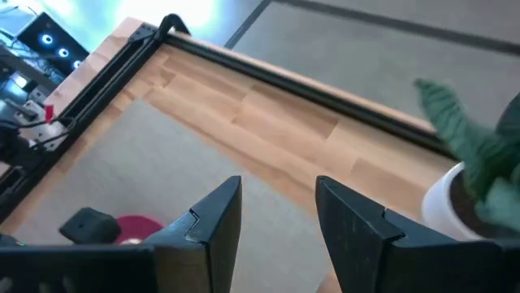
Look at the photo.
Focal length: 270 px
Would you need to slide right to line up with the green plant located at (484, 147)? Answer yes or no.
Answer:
Yes.
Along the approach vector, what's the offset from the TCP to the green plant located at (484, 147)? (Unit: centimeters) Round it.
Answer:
Roughly 10 centimeters.
